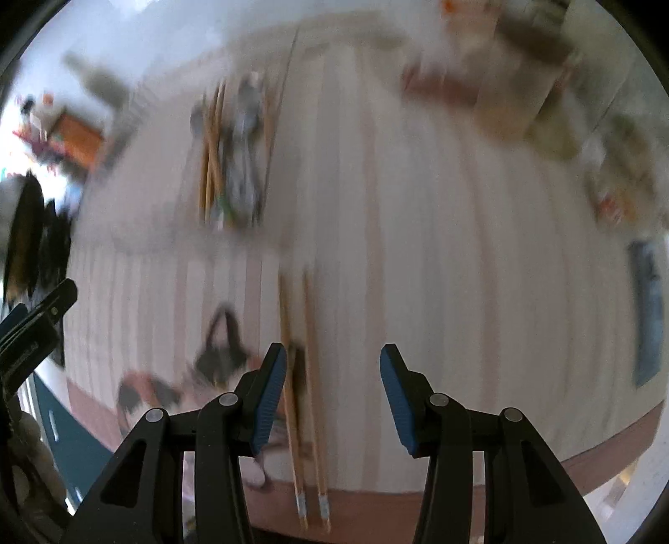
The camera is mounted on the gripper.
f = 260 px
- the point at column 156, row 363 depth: 19.9 cm.
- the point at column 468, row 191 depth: 15.1 cm.
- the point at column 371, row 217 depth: 16.6 cm.
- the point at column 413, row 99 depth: 16.4 cm.
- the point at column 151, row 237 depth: 21.5 cm.
